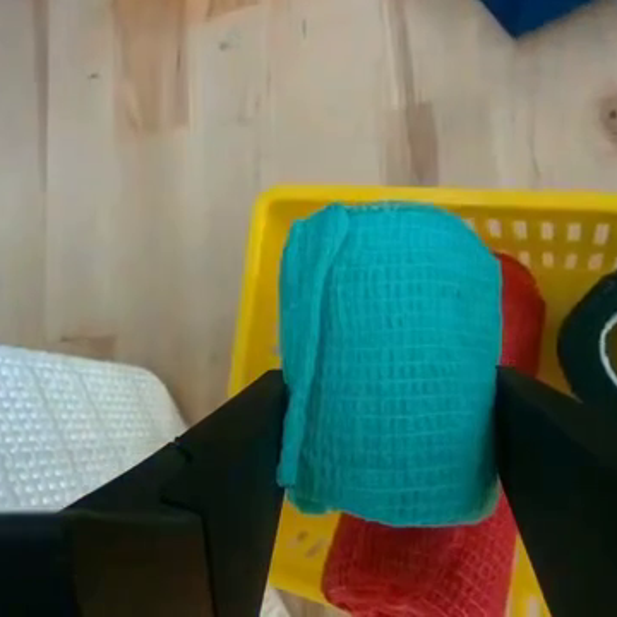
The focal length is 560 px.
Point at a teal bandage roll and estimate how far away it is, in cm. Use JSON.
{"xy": [391, 326], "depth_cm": 10.4}
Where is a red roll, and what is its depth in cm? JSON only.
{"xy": [403, 571], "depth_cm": 11.7}
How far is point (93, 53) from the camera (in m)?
0.283
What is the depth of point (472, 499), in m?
0.103
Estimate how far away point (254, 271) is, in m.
0.170
